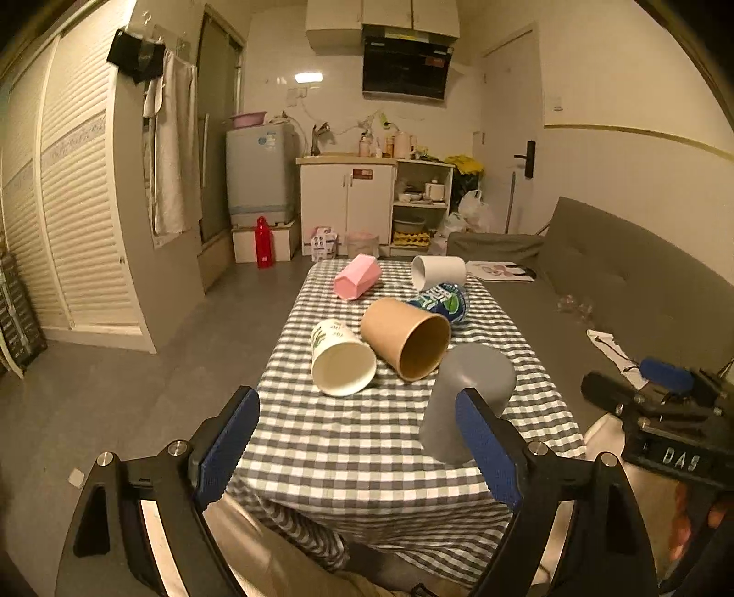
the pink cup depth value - 48.8 cm
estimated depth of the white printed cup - 29.3 cm
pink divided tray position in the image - pink divided tray not visible
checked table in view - yes
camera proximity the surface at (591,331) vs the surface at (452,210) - the surface at (591,331)
